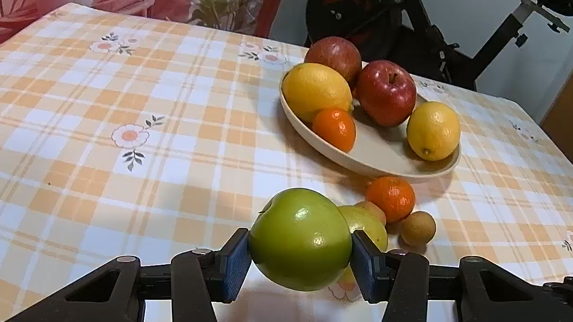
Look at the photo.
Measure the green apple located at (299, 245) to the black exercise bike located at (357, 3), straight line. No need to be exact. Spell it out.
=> one hundred thirty-seven centimetres
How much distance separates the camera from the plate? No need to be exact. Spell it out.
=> thirty-two centimetres
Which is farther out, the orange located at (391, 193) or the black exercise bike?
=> the black exercise bike
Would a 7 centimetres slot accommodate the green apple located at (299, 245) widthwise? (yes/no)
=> yes
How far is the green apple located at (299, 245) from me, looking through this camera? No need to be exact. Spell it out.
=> thirteen centimetres
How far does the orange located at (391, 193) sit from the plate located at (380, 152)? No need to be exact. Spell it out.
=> nine centimetres
